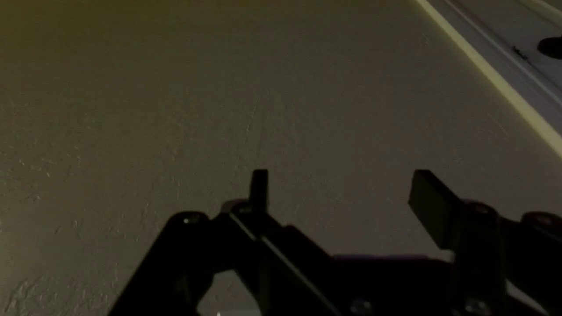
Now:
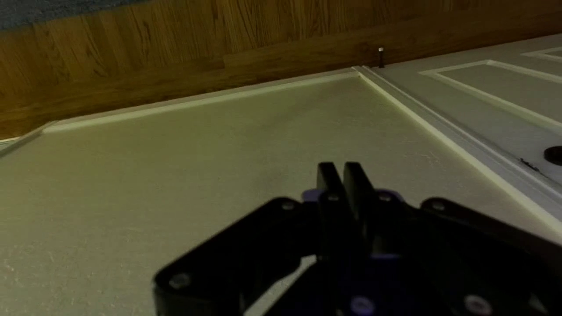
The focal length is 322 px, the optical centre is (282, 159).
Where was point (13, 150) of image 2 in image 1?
out of view
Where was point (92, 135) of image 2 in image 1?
out of view
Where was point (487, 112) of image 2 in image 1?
out of view
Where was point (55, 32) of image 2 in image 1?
out of view
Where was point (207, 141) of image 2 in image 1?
[184, 0]
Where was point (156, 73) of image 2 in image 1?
out of view
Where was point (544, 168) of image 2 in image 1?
[534, 58]
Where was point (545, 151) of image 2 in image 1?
[541, 41]
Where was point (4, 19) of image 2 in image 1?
out of view
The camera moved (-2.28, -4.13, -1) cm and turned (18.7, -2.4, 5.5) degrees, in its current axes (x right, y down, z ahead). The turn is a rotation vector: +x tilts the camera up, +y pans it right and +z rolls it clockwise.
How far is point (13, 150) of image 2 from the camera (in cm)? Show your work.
In image 1: out of view, so can't triangulate
Depth: about 109.0 cm
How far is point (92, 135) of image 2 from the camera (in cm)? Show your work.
In image 1: out of view, so can't triangulate
Depth: about 110.3 cm
